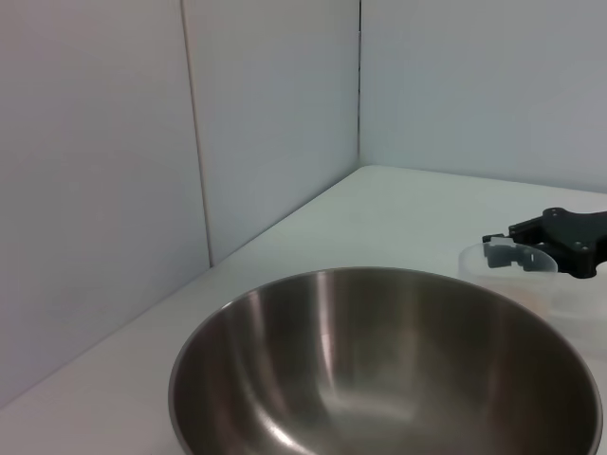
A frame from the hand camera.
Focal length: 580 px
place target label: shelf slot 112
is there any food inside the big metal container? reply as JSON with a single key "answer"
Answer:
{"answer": "no"}
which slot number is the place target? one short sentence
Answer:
The place target is slot 112.
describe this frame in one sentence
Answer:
A large, shiny metal bowl sits in the foreground on a white surface with pale panels behind it, while a black gripper reaches in from the right at a clear cup.
Next: the spot at pixel 445,166 or the spot at 389,364, which is closer to the camera?
Answer:
spot at 389,364
how much deeper in the frame is the spot at pixel 199,238 than the spot at pixel 398,436
(Unit: centimeters) Number only.
Answer:
21.1
Camera-to-spot at pixel 69,216 range? (Unit: centimeters) Number only.
Answer:
44.5
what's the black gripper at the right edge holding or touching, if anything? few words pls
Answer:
a clear plastic cup
